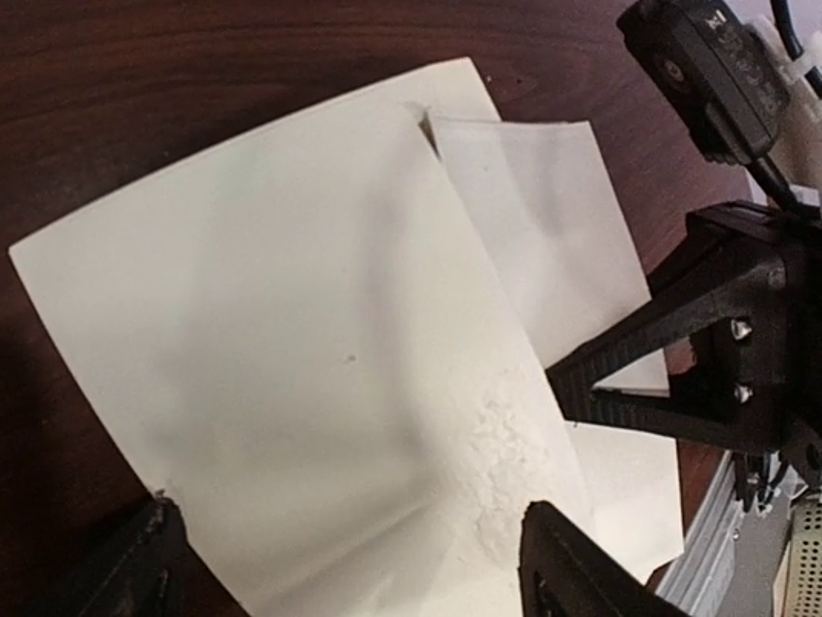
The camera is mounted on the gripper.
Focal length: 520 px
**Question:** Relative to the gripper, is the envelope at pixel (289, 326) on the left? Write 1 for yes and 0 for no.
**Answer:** 1

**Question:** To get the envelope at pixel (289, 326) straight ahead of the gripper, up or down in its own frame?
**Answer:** Up.

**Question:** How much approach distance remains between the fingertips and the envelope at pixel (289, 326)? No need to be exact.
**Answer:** 3 cm.

